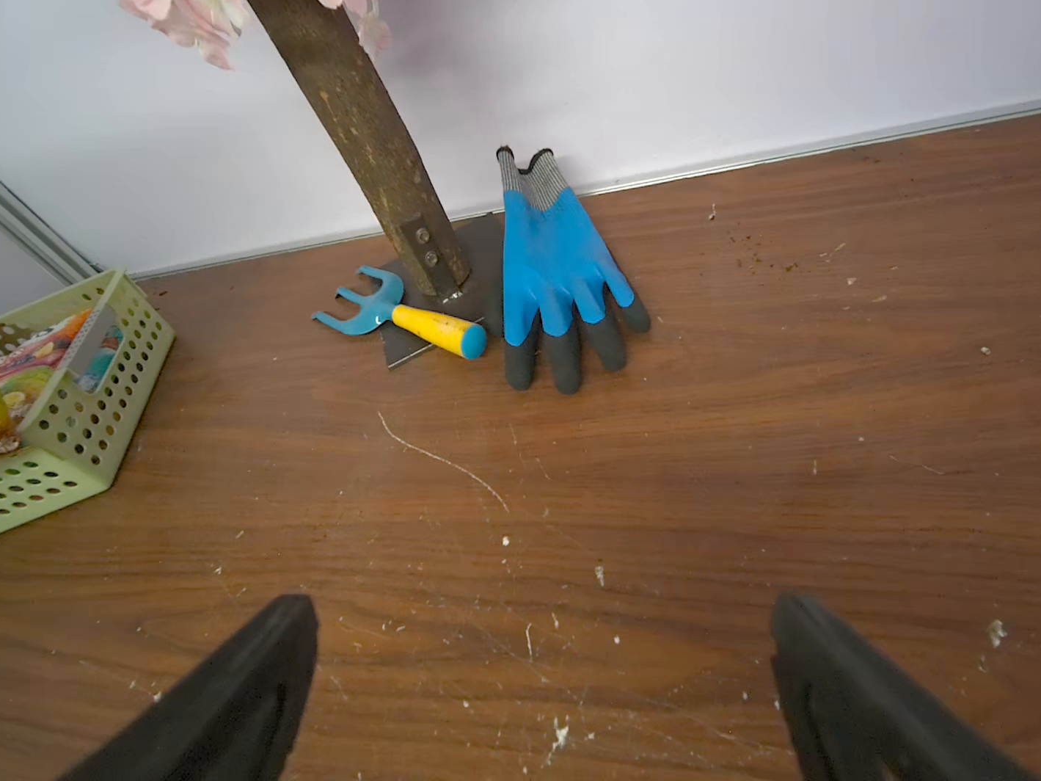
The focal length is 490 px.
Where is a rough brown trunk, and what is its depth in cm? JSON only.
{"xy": [311, 33], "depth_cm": 30.4}
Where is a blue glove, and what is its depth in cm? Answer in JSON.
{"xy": [560, 269], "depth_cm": 39.9}
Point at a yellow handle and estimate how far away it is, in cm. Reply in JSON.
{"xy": [458, 335], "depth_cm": 37.5}
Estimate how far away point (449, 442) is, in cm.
35.2
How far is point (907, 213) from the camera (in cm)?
37.1
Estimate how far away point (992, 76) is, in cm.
40.2
